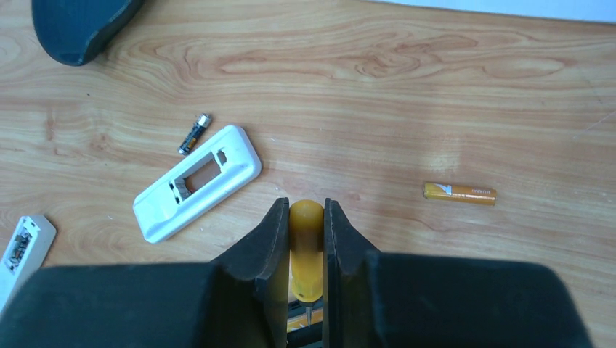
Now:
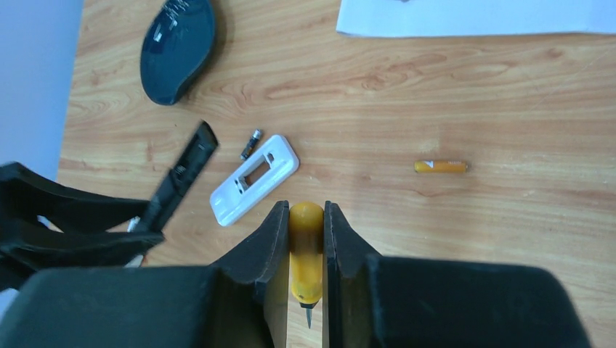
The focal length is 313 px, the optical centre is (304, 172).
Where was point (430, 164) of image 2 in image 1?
[446, 189]
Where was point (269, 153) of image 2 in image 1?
[219, 150]
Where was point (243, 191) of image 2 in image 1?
[181, 199]
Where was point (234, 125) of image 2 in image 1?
[172, 103]
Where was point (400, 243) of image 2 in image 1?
hidden
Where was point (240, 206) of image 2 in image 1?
[175, 219]
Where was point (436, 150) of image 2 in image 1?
[454, 170]
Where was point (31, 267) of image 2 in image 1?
out of view
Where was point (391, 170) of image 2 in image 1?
[389, 189]
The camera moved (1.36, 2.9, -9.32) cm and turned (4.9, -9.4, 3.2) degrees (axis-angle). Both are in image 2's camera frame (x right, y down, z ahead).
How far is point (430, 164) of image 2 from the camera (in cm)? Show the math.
Same point in image 1: (446, 189)
Lens distortion: small
Corrected for the turn = (446, 189) rotated by (-4.9, 9.4, -3.2) degrees = (517, 209)
Shift in x = 517 − 430 = 87 px
Pixels from centre = 517 − 304 = 213 px
Depth = (focal length × move right − pixels from centre × move ahead) / shift = (313 × 1.36 − 213 × (-9.32)) / 87 = (425.68 − (-1985.16)) / 87 = 2410.84 / 87 = 27.7 cm
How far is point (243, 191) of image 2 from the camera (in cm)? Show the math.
Same point in image 1: (181, 199)
Lens distortion: small
Corrected for the turn = (181, 199) rotated by (-4.9, 9.4, -3.2) degrees = (238, 230)
Shift in y = 230 − 191 = 39 px
Pixels from centre = 230 − 172 = 58 px
Depth = (focal length × move down − pixels from centre × move ahead) / shift = (313 × 2.9 − 58 × (-9.32)) / 39 = (907.7 − (-540.56)) / 39 = 1448.26 / 39 = 37.1 cm
